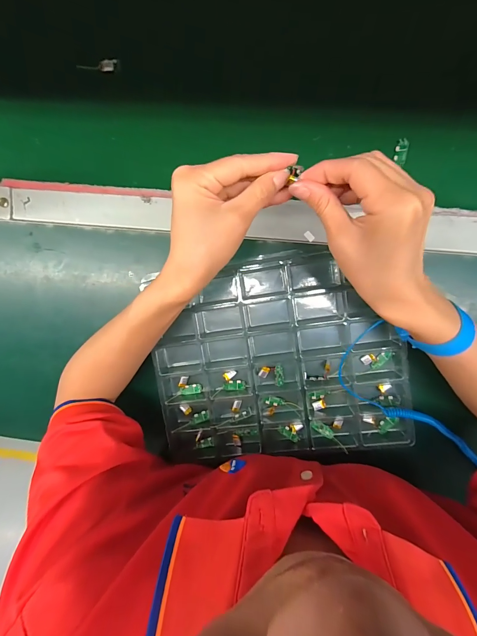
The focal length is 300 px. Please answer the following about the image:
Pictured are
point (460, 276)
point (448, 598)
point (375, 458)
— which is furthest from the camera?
point (375, 458)

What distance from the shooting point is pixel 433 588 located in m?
0.18

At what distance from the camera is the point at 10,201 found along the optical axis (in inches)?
15.19

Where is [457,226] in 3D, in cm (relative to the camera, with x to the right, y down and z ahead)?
(24.1, -10.1, 33.5)

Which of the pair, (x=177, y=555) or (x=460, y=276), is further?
(x=460, y=276)

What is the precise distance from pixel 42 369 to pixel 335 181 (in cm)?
42.4

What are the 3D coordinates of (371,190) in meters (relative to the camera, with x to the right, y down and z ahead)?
(0.085, -0.081, 0.193)

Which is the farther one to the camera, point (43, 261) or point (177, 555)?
point (43, 261)

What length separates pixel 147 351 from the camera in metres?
0.33

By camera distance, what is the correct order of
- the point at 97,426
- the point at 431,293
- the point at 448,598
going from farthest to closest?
the point at 97,426, the point at 431,293, the point at 448,598

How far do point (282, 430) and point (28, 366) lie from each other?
1.155 ft

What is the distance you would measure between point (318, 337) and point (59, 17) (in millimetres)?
841

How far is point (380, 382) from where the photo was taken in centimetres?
36.2

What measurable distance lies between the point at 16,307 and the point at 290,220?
37.7 centimetres

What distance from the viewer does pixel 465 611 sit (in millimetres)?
177

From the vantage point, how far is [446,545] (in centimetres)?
22.1

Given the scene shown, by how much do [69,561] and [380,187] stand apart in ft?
1.06

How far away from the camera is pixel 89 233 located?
0.38 meters

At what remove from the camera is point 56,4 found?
61.5cm

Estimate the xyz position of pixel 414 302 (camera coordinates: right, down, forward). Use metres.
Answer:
(0.132, -0.012, 0.227)

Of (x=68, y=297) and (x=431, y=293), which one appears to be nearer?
(x=431, y=293)

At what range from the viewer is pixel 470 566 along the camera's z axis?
20.7 cm

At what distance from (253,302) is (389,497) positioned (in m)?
0.23
